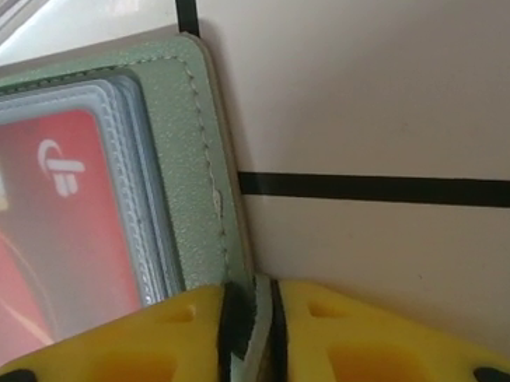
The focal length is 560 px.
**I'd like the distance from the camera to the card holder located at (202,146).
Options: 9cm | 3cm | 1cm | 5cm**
9cm

